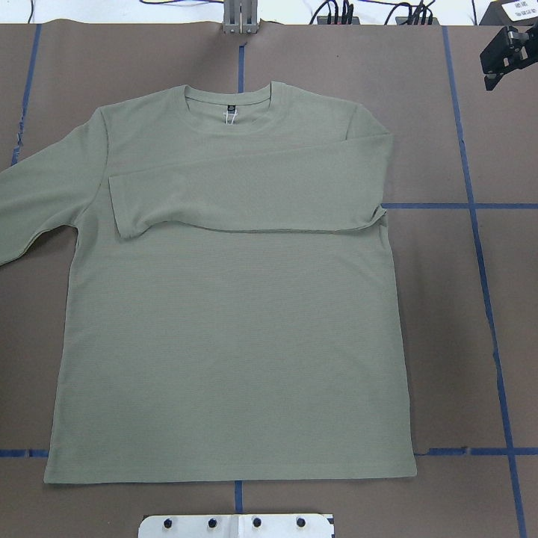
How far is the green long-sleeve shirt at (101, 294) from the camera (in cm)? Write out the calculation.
True size ≈ 63.3 cm
Edge pixels: (97, 107), (105, 482)
Size in pixels = √((105 - 97)² + (482 - 107)²) = 375 px
Focal length ≈ 520 px
Distance from the camera = focal length · true size / size in pixels = 520 · 63.3 / 375 = 87.8 cm
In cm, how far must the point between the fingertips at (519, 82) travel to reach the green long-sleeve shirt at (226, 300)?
52.5
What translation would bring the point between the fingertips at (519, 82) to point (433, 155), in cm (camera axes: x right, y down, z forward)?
-4.5, 5.5, 21.5
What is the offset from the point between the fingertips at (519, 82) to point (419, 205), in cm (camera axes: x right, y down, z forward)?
-8.2, 14.9, 17.6
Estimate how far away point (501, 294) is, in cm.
84.9
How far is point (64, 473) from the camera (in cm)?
73.6
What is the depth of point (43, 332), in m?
0.81
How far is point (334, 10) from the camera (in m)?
1.15
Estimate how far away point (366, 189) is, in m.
0.89
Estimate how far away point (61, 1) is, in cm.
119.3
